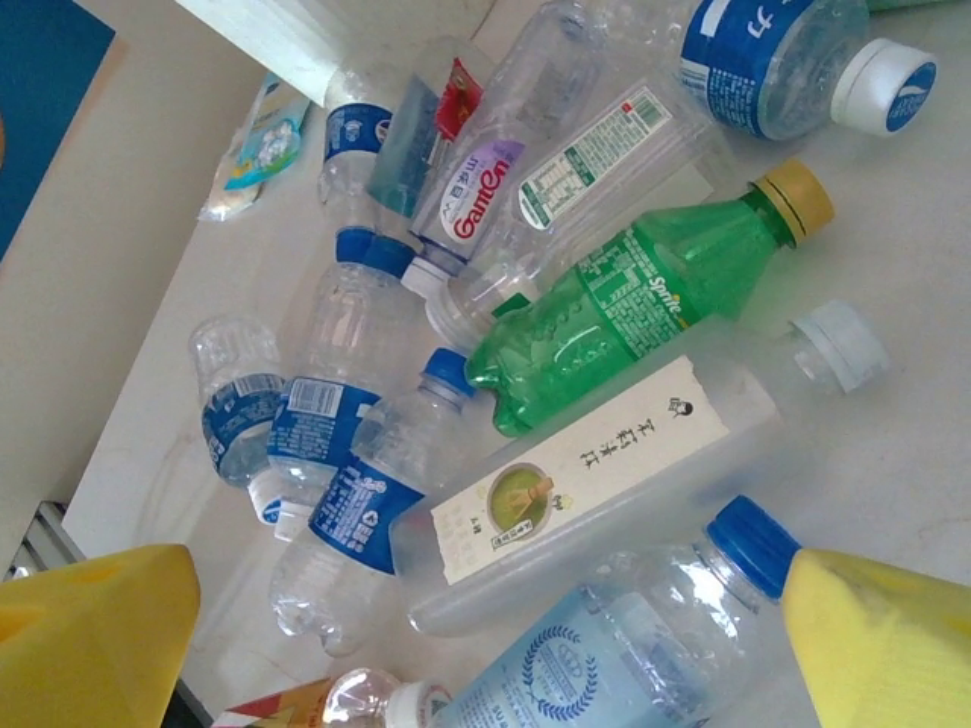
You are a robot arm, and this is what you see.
Which side edge of the image, right or left, would the yellow cap at pixel 794,190 reach first if pushed sideways along the shortest route out? right
Were the yellow cap at pixel 794,190 dragged directly toward the gripper, would it drift right or left in this view? left
